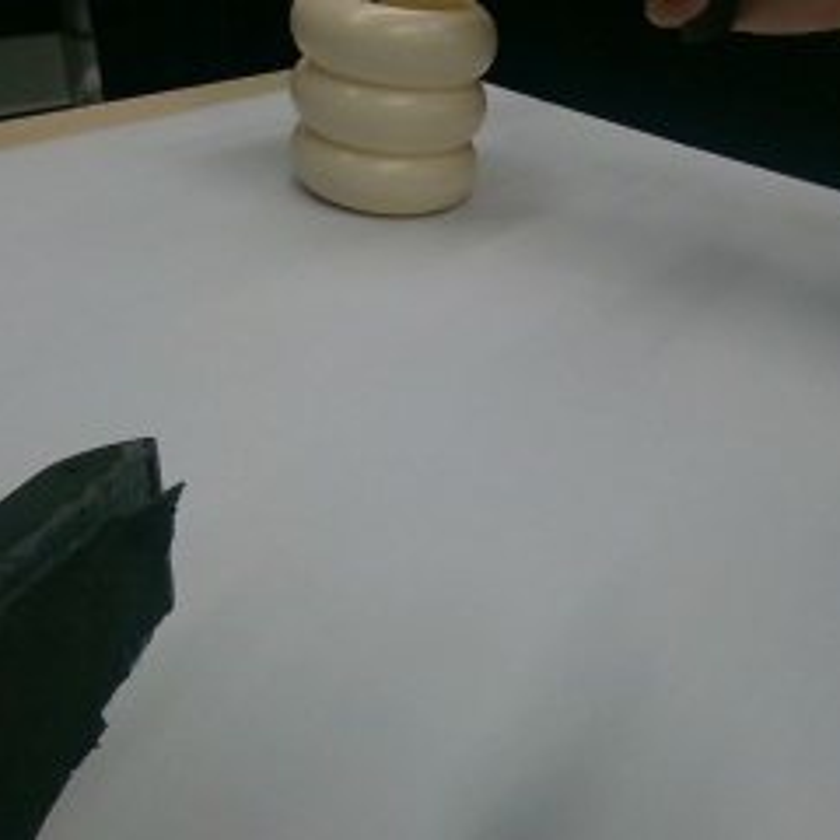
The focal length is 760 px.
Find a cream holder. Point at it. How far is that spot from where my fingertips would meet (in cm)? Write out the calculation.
Where the fingertips would meet: at (527, 463), depth ≈ 11.2 cm
Cream holder: at (400, 54), depth ≈ 34.4 cm
Forward = object depth - fingertip depth = 34.4 - 11.2 = 23.2 cm
Right of the fingertips ≈ -3.5 cm
Down from the fingertips ≈ -17.3 cm
Straight-line distance = √(forward² + right² + down²) = √(23.2² + (-3.5)² + (-17.3)²) = 29.2 cm
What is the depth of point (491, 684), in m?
0.187
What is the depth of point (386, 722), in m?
0.174
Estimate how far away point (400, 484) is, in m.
0.239
